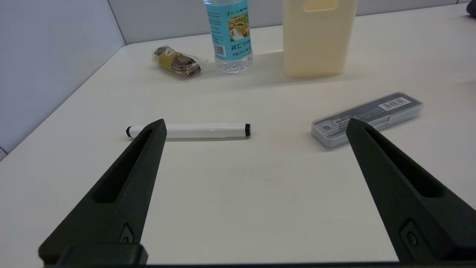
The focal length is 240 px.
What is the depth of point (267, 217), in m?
0.20
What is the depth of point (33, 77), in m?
0.36
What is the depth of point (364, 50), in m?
0.42
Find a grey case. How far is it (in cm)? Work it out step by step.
Pixel: (367, 114)
Edge pixels: (314, 138), (420, 101)
Size in the image = sqrt((420 - 314)^2 + (138 - 101)^2) = 112 px
Physical size: about 12.8 cm
Depth = focal length * physical size / size in the image = 240 * 12.8 / 112 = 27.4 cm
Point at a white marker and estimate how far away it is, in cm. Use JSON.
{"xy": [188, 130], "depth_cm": 28.2}
